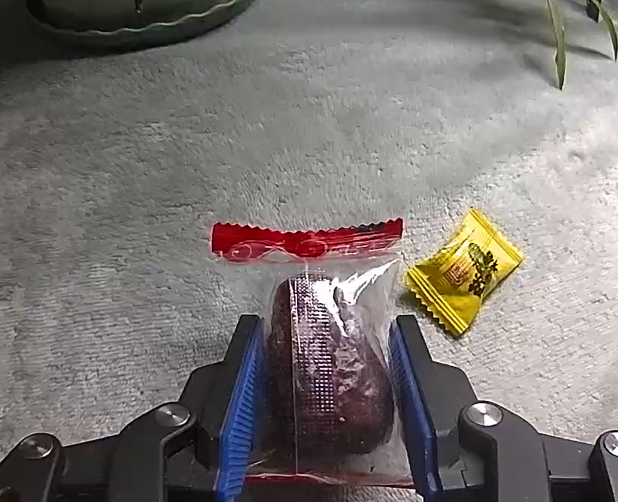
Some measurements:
Q1. Tell me the distance from the viewpoint to the yellow candy packet located at (462, 271).
A1. around 14.9 centimetres

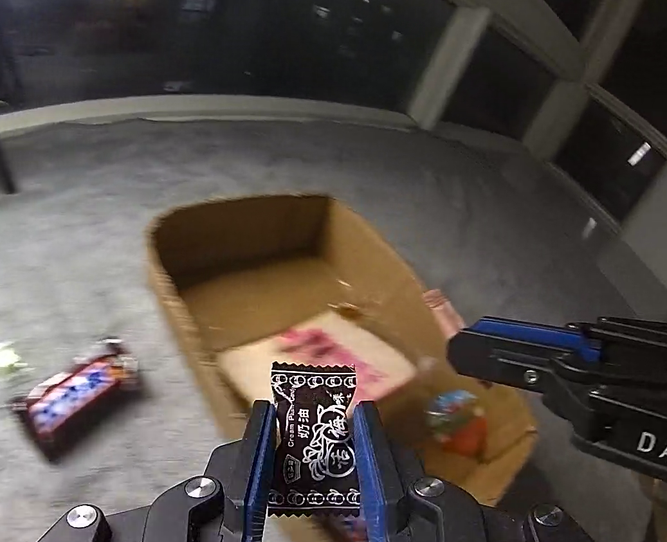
Q2. Tell me the distance from the viewpoint to the black printed candy sachet located at (313, 437).
A2. around 11.6 centimetres

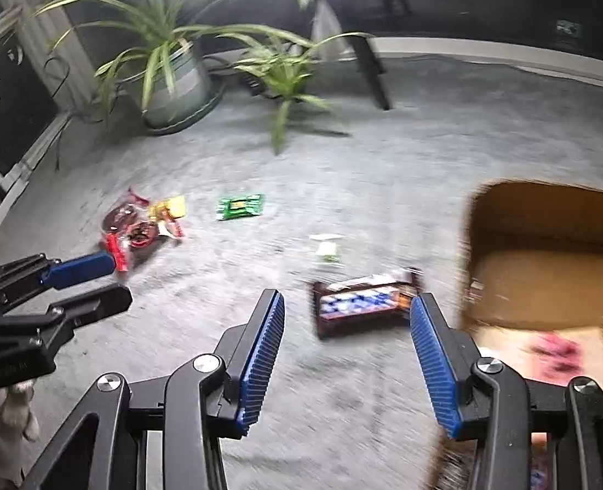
Q3. Tell me the distance from the viewpoint to the small pale packet located at (326, 247).
A3. around 29.4 centimetres

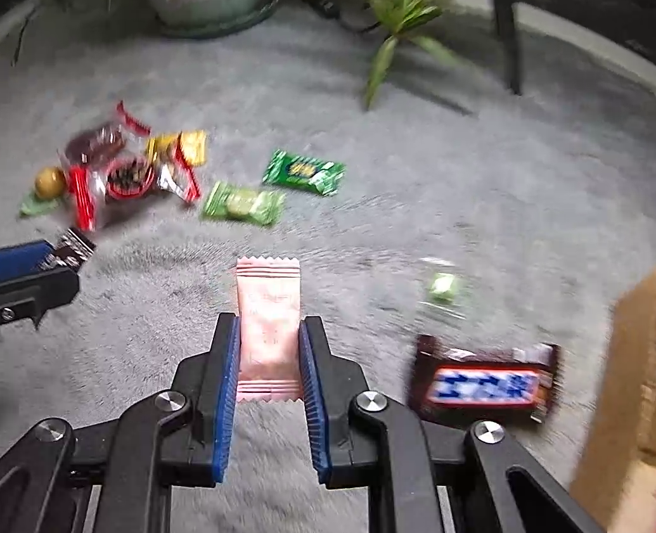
Q4. Tell me the distance from the viewpoint to the grey carpet located at (485, 156).
A4. around 25.9 centimetres

